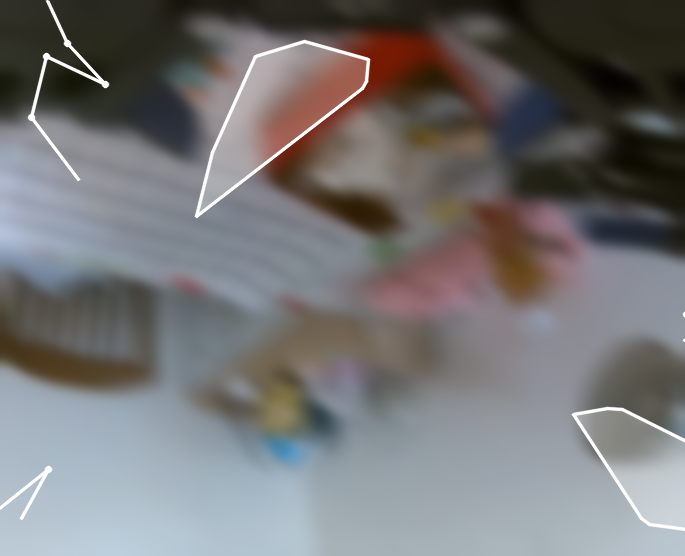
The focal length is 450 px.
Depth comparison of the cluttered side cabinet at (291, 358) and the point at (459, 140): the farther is the cluttered side cabinet at (291, 358).
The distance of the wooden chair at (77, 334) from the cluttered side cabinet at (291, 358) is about 59.1 cm.
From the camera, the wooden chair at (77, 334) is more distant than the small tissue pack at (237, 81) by 71.5 cm.
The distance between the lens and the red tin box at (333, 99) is 33.5 cm.
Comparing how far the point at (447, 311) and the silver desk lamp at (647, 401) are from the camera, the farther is the point at (447, 311).
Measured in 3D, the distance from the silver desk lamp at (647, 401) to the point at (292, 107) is 46.6 cm.
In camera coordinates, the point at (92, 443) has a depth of 98.2 cm.
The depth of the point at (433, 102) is 35.4 cm.
